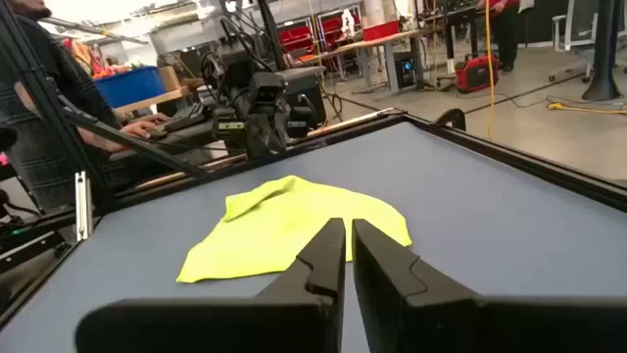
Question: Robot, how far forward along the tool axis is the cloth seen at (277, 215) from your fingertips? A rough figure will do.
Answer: Around 33 cm to go.

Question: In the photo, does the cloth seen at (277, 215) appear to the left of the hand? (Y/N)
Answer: Y

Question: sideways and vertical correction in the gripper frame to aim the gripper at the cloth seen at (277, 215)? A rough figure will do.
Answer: The gripper should go 7 cm left and 16 cm down.

